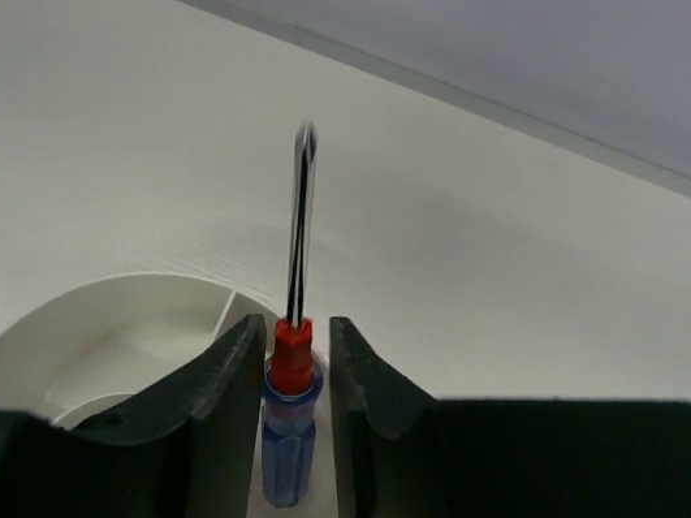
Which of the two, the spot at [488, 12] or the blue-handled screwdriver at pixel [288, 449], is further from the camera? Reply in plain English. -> Between the spot at [488, 12] and the blue-handled screwdriver at pixel [288, 449], the more distant from the lens is the spot at [488, 12].
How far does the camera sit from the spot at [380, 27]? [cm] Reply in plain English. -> From where the picture was taken, the spot at [380, 27] is about 32.2 centimeters away.
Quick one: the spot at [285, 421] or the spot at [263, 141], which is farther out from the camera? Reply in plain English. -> Of the spot at [263, 141] and the spot at [285, 421], the more remote from the camera is the spot at [263, 141].
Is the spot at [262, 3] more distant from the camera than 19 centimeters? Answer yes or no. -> Yes
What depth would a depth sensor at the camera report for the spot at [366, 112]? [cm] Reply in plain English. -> From the viewpoint of this photo, the spot at [366, 112] is 31.8 centimeters away.
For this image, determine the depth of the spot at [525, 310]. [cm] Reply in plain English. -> The depth of the spot at [525, 310] is 29.3 centimeters.
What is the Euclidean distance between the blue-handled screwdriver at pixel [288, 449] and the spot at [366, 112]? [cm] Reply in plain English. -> The blue-handled screwdriver at pixel [288, 449] and the spot at [366, 112] sit about 22.4 centimeters from each other.
